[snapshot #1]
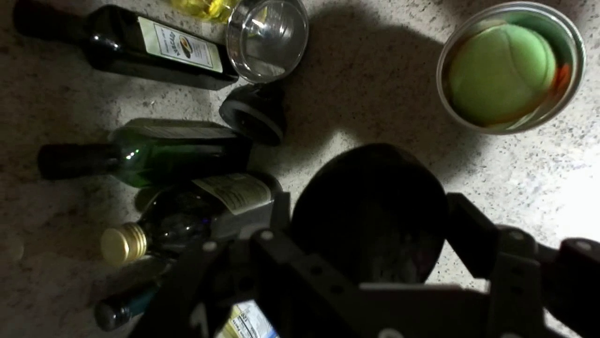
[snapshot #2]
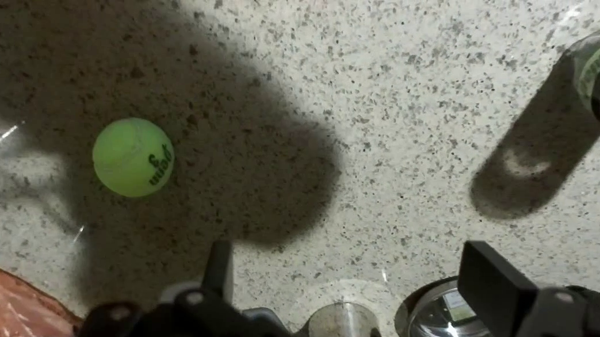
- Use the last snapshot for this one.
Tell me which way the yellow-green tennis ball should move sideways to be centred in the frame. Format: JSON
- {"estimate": "right"}
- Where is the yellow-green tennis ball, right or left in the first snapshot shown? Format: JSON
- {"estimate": "right"}
